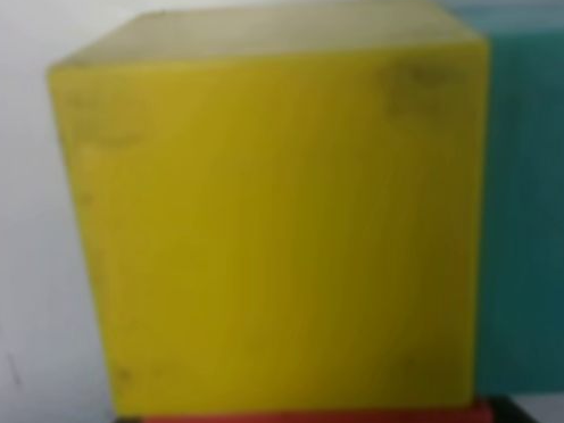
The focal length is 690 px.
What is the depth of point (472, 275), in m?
0.072
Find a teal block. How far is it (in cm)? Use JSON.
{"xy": [562, 255], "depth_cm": 7.6}
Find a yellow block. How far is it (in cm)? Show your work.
Position in the image: (274, 163)
Endpoints: (79, 212), (480, 201)
Size in pixels = sqrt((480 - 79)^2 + (212 - 201)^2) = 401 px
True size ≈ 4.0 cm
Depth = focal length * true size / size in pixels = 690 * 4.0 / 401 = 6.9 cm
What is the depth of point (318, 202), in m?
0.069
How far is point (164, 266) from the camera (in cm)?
7.2
